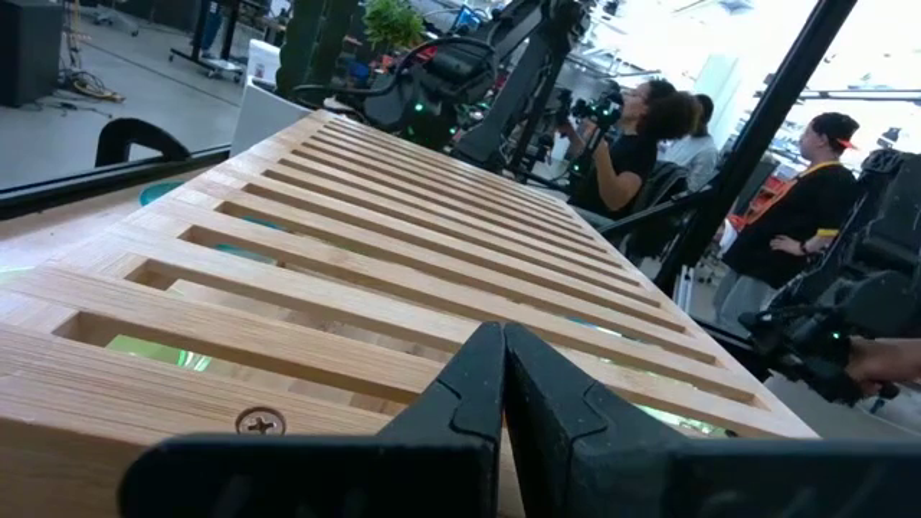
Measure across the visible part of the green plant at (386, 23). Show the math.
Physical span ≈ 21.9 cm
Endpoints: (366, 23), (422, 23)
Span in pixels = 422 - 366 = 56 px
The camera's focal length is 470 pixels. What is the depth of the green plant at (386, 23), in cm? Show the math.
Depth = focal length * physical span / span in pixels = 470 * 21.9 / 56 = 183.8 cm
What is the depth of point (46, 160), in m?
2.373
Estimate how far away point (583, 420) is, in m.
0.062
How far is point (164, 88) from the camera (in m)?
4.168
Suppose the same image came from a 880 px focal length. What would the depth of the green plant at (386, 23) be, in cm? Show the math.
Depth = focal length * physical span / span in pixels = 880 * 21.9 / 56 = 344.1 cm
